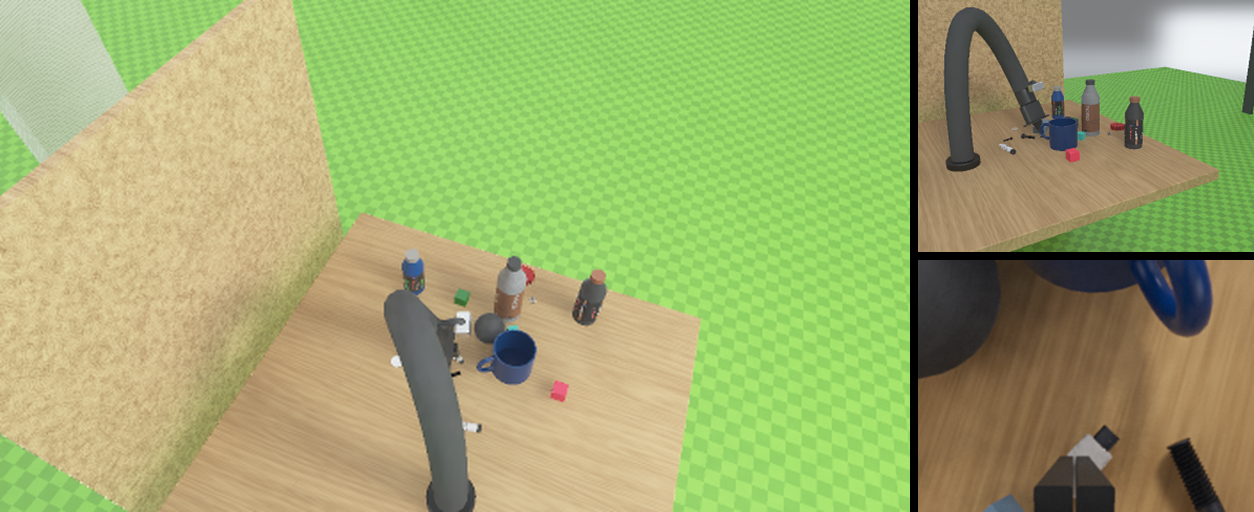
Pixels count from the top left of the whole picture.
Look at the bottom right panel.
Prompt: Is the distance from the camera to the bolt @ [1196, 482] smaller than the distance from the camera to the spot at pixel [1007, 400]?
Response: Yes

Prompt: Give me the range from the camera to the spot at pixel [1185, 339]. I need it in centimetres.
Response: 15.8

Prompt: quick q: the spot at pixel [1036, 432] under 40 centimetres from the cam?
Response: Yes

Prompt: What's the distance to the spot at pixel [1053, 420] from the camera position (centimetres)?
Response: 16.0

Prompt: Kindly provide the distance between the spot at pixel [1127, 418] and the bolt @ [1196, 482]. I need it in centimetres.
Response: 3.5

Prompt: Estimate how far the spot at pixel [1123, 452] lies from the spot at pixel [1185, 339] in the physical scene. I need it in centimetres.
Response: 5.3

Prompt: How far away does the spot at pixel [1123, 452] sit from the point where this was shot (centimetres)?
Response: 15.6

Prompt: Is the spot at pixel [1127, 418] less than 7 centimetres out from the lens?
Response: No

